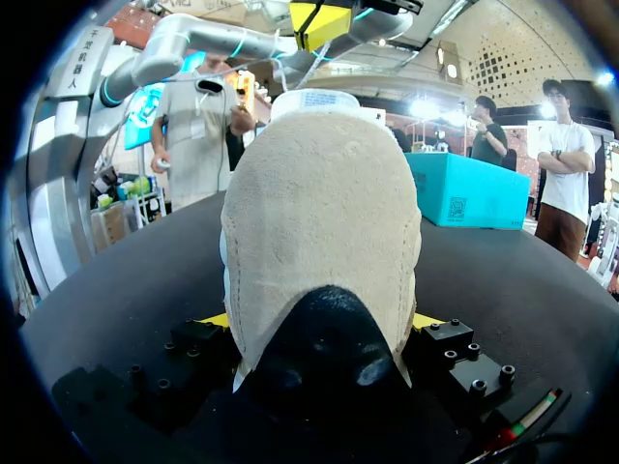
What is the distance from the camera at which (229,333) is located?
78mm

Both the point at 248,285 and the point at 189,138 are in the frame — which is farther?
the point at 189,138

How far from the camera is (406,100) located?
178.72 inches

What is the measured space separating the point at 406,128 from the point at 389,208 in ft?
20.294

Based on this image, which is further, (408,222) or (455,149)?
(455,149)

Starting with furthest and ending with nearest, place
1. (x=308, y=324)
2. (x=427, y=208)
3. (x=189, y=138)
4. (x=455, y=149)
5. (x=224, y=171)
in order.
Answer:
(x=455, y=149) > (x=224, y=171) > (x=189, y=138) > (x=427, y=208) > (x=308, y=324)

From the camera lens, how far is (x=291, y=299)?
58 millimetres

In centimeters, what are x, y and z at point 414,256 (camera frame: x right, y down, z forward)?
(3.3, 0.7, 6.8)

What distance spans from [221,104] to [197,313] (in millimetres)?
1117

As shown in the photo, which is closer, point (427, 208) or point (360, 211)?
point (360, 211)

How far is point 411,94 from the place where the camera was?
173.13 inches

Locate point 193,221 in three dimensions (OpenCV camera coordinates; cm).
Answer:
(-27.2, -3.4, 36.8)

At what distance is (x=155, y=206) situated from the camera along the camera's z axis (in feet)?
4.979

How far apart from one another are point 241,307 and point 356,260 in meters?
0.041

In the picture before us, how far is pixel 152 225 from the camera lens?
34.9cm

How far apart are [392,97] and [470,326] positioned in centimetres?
646.4

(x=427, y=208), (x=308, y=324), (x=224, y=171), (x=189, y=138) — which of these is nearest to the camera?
(x=308, y=324)

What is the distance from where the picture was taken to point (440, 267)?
0.678 ft

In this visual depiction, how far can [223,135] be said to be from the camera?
2.913 ft

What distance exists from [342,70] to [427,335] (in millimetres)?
6966

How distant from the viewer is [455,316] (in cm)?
13.2

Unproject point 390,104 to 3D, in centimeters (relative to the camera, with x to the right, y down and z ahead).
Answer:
(195.9, -387.6, 478.9)

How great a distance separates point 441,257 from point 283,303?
23.4 centimetres
